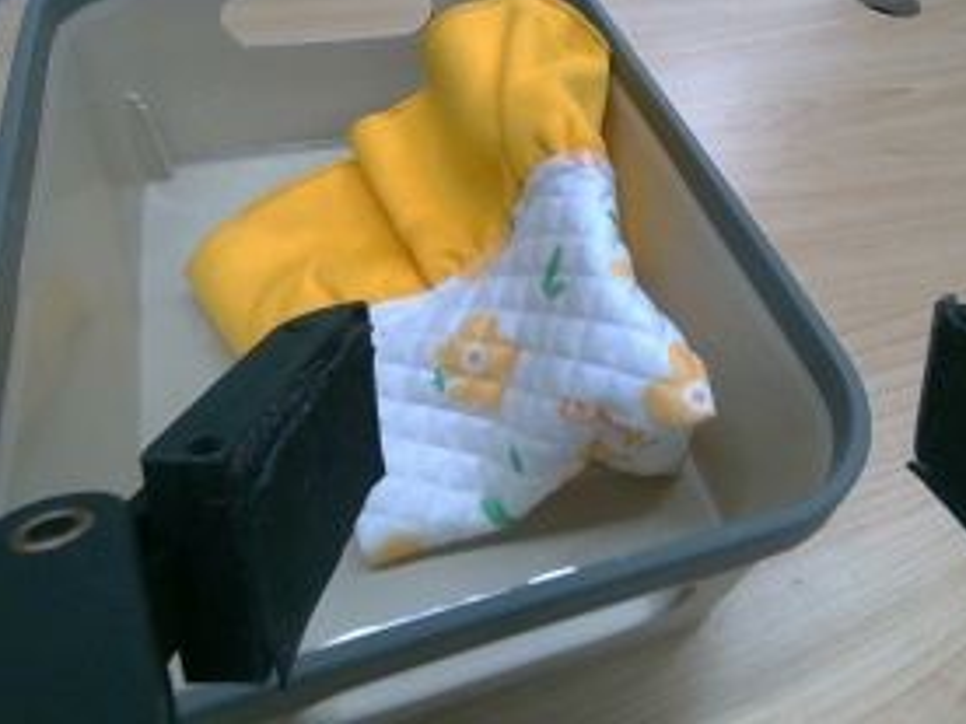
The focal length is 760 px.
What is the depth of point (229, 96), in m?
0.319
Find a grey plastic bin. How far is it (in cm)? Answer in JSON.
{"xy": [180, 103], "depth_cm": 31.1}
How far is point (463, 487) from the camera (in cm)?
22.7
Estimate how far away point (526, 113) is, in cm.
23.1
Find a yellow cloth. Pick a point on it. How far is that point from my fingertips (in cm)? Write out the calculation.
Where the fingertips would meet: pixel (635, 355), depth ≈ 11.4 cm
Yellow cloth: pixel (393, 218), depth ≈ 26.4 cm
Ahead = object depth - fingertip depth = 26.4 - 11.4 = 15.0 cm
Right of the fingertips ≈ -7.1 cm
Down from the fingertips ≈ -3.7 cm
Distance = √(ahead² + right² + down²) = √(15.0² + (-7.1)² + (-3.7)²) = 17.0 cm
